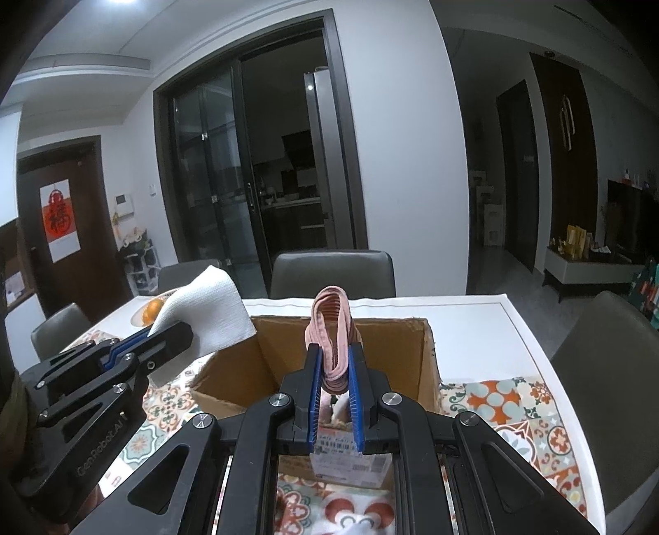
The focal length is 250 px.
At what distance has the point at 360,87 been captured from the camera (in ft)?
3.453

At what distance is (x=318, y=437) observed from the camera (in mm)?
173

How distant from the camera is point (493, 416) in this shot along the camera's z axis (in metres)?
0.269

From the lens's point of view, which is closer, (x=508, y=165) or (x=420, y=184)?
(x=420, y=184)

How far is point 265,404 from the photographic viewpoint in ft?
0.236

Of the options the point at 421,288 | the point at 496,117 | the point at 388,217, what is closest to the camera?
the point at 388,217

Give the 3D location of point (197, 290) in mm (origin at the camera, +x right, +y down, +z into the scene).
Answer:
(-87, 4, 146)

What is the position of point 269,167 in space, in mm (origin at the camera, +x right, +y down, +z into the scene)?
(-972, -1769, 3494)

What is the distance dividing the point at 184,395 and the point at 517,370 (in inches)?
23.59

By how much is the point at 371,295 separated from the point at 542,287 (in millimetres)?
2227

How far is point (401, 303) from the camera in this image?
60.9 centimetres

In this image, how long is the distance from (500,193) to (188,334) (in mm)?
3762

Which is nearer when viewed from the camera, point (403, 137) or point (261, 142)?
point (403, 137)

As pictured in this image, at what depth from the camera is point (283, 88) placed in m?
2.409

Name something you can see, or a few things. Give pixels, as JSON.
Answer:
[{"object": "pink ribbed cloth", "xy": [332, 329]}]

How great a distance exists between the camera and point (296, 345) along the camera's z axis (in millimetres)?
326

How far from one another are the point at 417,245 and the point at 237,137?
1.345 m

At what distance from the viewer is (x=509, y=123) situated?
6.737 feet
